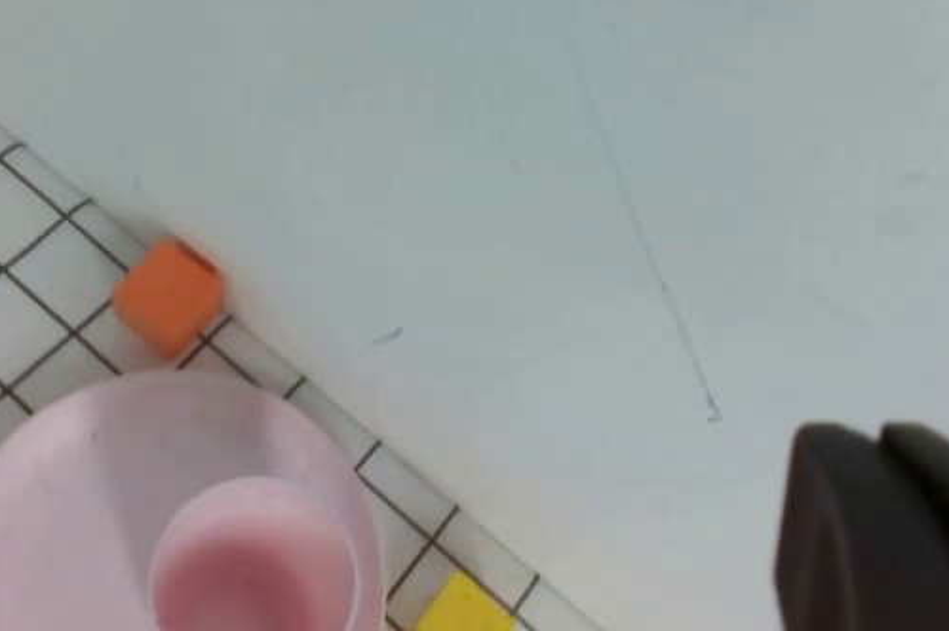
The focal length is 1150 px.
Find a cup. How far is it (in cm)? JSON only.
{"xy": [250, 563], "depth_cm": 51.5}
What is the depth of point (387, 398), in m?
0.535
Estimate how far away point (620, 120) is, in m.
0.316
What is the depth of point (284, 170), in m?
0.456
